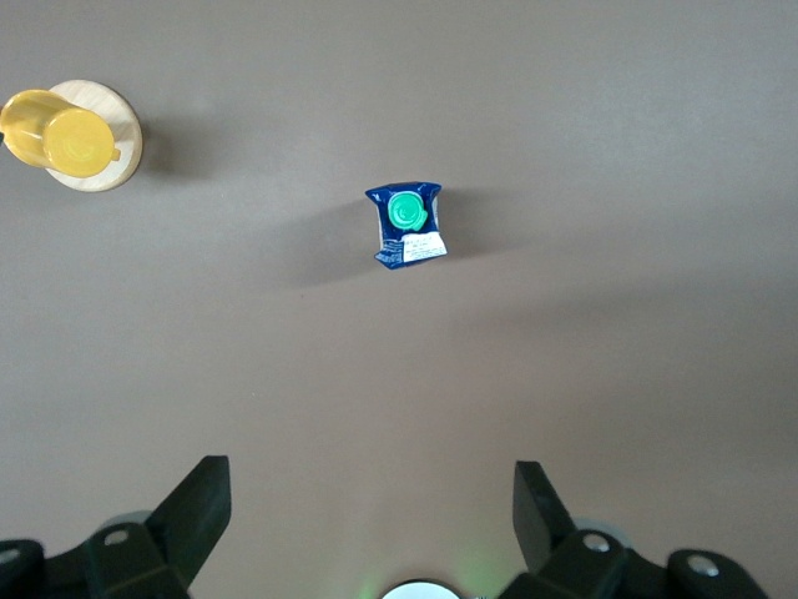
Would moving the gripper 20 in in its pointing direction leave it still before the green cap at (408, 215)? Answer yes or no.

no

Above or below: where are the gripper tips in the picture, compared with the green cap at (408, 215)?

below

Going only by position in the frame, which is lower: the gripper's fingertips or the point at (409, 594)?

the point at (409, 594)

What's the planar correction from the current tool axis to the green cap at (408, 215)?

15 mm right; 117 mm up

